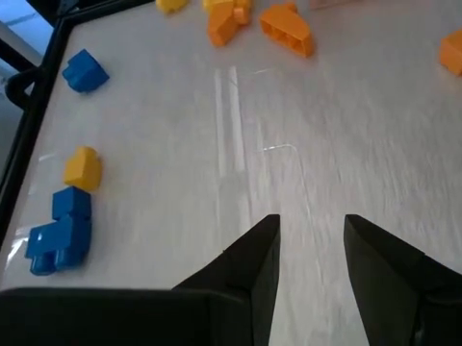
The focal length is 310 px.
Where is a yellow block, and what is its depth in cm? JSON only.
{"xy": [84, 166], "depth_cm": 41.7}
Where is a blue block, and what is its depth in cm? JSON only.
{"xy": [84, 73], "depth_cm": 51.0}
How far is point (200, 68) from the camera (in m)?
0.492
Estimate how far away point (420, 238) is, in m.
0.308
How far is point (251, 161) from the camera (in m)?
0.394
